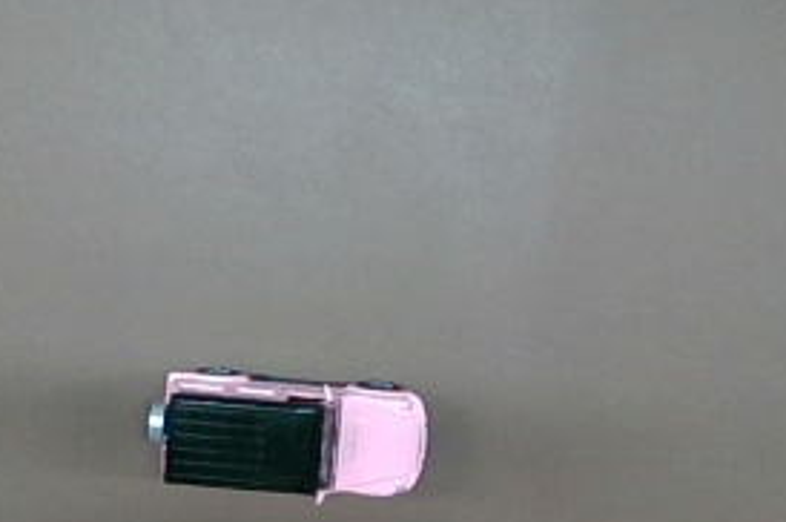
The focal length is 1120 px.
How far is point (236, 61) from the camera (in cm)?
53.9
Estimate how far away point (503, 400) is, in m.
0.552
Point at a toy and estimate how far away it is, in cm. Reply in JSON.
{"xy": [233, 431], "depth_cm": 50.3}
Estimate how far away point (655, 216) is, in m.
0.544
